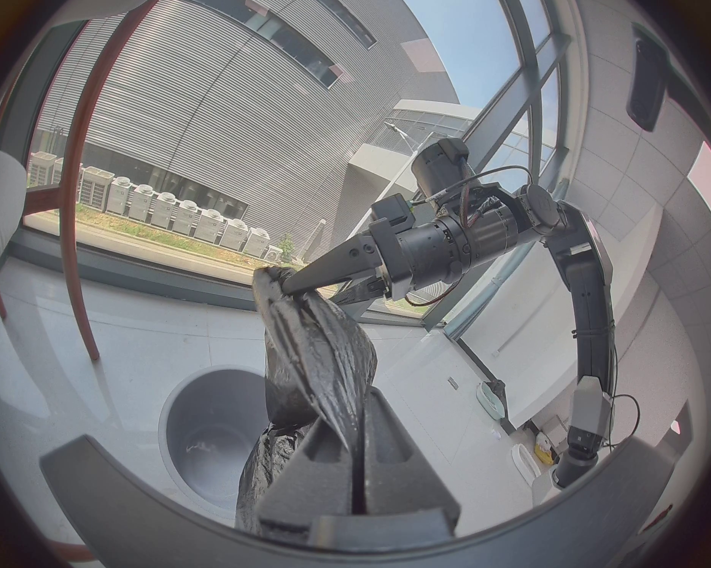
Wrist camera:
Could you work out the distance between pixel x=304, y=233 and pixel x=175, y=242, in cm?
Around 45.8 cm.
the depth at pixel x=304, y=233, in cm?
About 73.9 cm.
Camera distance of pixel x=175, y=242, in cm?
48.2 cm or so.
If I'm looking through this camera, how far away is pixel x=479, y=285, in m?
I'd say 2.533 m.
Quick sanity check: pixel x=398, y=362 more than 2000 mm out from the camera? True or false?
false
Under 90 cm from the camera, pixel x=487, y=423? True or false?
false
